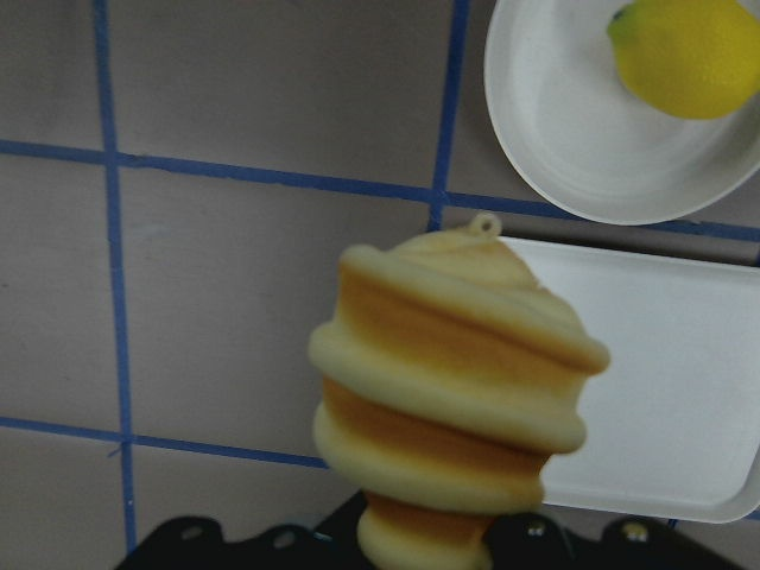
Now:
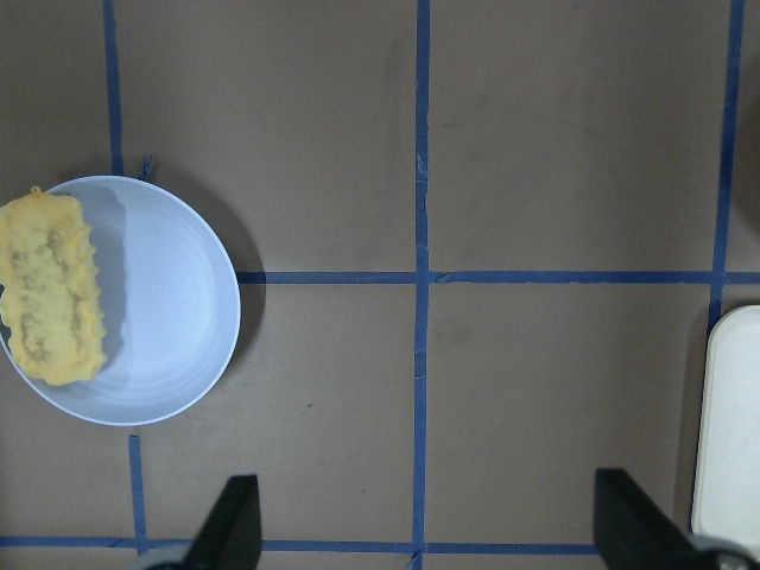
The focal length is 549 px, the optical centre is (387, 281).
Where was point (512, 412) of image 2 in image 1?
[214, 315]
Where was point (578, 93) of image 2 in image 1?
out of view
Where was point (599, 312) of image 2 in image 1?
[305, 220]
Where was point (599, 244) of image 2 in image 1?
[305, 142]
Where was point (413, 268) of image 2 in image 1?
[100, 147]
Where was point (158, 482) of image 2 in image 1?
out of view
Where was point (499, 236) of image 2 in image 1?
[193, 120]
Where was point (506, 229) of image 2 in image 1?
[201, 113]
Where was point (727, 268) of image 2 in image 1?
[448, 189]
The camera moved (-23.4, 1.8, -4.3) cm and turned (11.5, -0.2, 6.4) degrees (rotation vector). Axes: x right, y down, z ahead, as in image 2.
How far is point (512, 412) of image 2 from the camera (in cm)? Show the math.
In image 1: (214, 315)
Lens distortion: small
Corrected for the turn = (214, 315) rotated by (-11.5, 0.2, -6.4) degrees = (221, 448)
Disparity in x = 221 - 512 = -291 px
Pixels from centre = 221 - 387 = -166 px
Depth = (focal length * move right - pixels from centre * move ahead) / disparity = (549 * (-23.4) - (-166) * (-4.3)) / (-291) = (-12846.6 - 713.8) / (-291) = -13560.4 / (-291) = 46.6 cm
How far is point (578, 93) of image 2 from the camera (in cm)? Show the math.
In image 1: out of view, so can't triangulate
Estimated depth ≈ 42.6 cm
